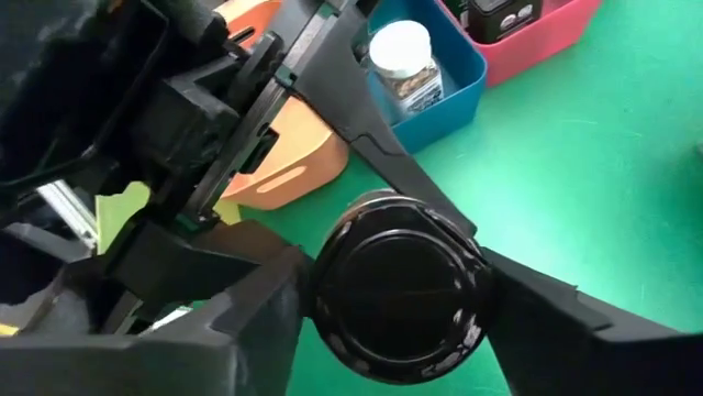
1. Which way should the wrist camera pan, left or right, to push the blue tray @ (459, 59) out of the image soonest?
Left.
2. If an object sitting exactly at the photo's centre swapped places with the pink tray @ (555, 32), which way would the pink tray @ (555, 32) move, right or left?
Left.
